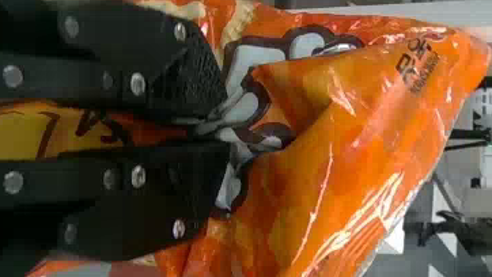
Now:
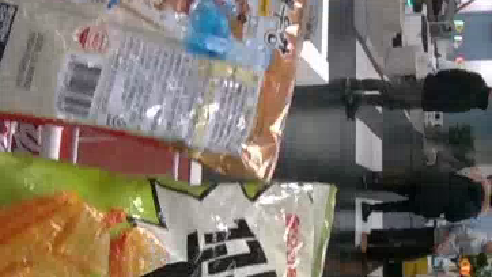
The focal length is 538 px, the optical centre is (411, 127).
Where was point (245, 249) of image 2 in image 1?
out of view
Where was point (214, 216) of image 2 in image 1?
out of view
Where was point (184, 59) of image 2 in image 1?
out of view
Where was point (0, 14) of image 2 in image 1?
out of view
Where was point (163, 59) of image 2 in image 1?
out of view
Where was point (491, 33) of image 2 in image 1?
out of view
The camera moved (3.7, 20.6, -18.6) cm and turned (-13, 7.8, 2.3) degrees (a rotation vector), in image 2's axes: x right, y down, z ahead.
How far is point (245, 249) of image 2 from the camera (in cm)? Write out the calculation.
In image 1: out of view, so can't triangulate
Estimated depth ≈ 32.9 cm
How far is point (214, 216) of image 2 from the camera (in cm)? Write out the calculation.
In image 1: out of view, so can't triangulate
Estimated depth ≈ 32.9 cm
